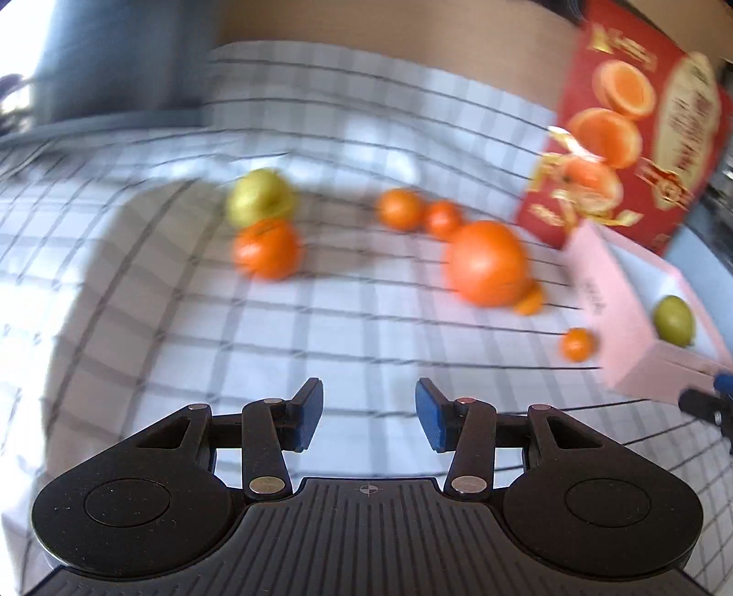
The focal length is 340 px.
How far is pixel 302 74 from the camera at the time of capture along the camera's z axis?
328mm

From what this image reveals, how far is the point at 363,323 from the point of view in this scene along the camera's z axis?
0.787 ft

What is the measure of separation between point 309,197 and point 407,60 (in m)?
0.21

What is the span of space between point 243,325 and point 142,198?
14.2 centimetres

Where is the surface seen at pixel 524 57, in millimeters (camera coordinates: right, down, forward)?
(196, -305, 310)

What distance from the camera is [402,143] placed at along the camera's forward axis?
1.108ft

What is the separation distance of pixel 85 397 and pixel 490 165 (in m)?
0.48

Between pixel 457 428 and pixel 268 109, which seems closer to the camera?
pixel 457 428

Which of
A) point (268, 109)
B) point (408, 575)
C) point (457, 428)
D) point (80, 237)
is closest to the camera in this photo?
point (408, 575)

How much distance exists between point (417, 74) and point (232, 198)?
25.9 centimetres

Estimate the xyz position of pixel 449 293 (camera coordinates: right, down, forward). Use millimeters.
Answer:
(69, -8, 283)

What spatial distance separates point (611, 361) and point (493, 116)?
0.32 meters

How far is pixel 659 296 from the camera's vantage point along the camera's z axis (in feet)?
1.18

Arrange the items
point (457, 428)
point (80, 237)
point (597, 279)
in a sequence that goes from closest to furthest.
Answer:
point (457, 428) < point (80, 237) < point (597, 279)

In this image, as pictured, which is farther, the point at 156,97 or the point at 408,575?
the point at 156,97

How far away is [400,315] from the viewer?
0.831 ft

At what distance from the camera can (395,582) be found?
0.04 metres

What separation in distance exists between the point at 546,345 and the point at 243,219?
0.892ft

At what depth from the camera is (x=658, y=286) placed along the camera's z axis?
35.3cm

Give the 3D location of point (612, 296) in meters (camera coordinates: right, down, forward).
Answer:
(0.227, -0.006, 0.258)

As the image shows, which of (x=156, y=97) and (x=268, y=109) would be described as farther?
(x=268, y=109)

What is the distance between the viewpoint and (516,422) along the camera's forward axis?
0.09 metres

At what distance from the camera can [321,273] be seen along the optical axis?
26.9cm
